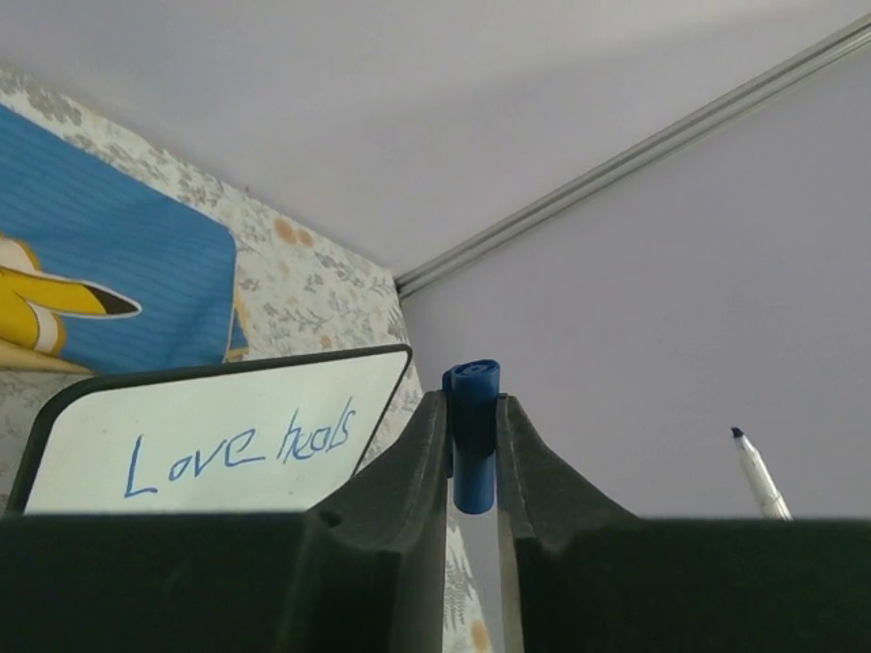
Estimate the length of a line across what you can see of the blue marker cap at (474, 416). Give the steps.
Actual size: about 3.8 cm
Edge pixels: (474, 362), (474, 513)
Apparent size = 513 - 362 = 151 px
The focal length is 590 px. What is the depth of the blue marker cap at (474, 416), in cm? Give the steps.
Distance from the camera = focal length * actual size / apparent size = 590 * 3.8 / 151 = 14.8 cm
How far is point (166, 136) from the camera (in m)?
0.637
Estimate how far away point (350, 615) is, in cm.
4.7
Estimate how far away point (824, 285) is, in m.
0.759
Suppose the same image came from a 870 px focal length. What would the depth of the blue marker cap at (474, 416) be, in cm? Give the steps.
Distance from the camera = focal length * actual size / apparent size = 870 * 3.8 / 151 = 21.9 cm
